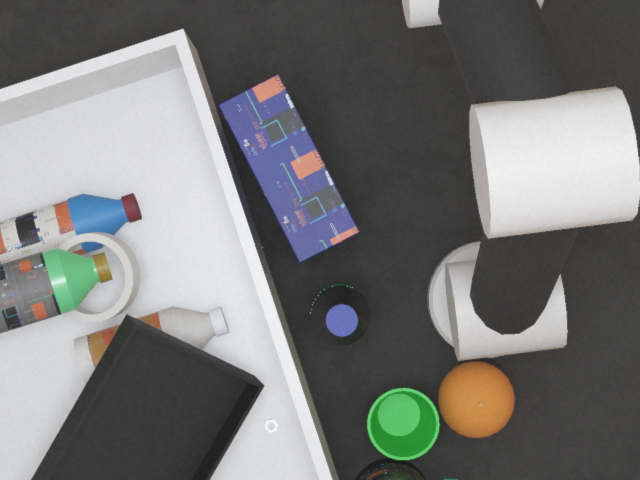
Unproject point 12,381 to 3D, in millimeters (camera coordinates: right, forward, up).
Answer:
(-335, 1676, -154)

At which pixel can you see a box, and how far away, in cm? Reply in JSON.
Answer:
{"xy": [289, 168], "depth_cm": 144.9}

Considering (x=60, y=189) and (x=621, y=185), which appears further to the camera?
(x=60, y=189)

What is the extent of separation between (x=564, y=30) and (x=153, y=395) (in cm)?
59.5

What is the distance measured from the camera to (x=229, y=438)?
1.572 metres

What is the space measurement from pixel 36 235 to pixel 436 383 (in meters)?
0.459

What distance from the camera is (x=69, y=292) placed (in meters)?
1.538

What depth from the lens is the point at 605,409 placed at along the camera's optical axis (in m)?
1.679

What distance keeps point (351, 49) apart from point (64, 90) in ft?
1.048

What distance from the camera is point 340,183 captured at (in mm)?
1679

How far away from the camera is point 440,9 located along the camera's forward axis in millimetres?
1166

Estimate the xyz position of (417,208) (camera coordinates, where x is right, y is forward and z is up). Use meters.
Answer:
(0.106, 1.679, 0.034)

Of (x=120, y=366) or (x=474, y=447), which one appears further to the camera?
(x=474, y=447)

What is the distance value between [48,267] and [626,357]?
0.630m

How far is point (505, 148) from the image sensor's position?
104.3 cm

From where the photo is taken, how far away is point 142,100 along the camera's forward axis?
1676 millimetres

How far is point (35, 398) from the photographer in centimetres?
167.6

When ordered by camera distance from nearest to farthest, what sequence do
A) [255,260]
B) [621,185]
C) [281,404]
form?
[621,185] → [255,260] → [281,404]
